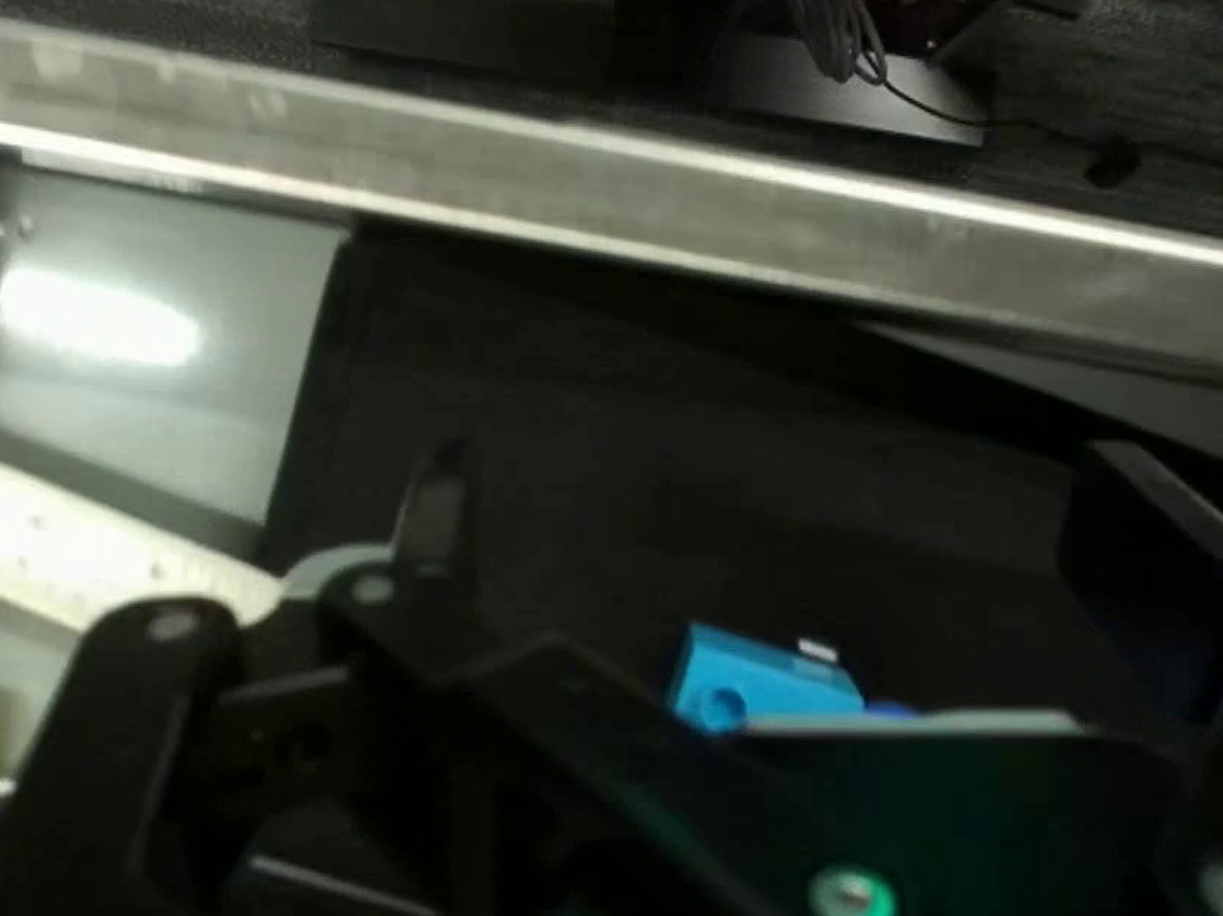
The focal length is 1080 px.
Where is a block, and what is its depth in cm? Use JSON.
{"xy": [759, 678], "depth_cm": 21.9}
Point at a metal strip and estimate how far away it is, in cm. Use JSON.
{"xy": [30, 520], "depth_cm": 22.8}
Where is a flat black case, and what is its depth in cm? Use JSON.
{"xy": [665, 398], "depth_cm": 22.5}
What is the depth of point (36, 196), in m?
0.242
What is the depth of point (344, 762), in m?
0.116
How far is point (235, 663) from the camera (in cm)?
10.4
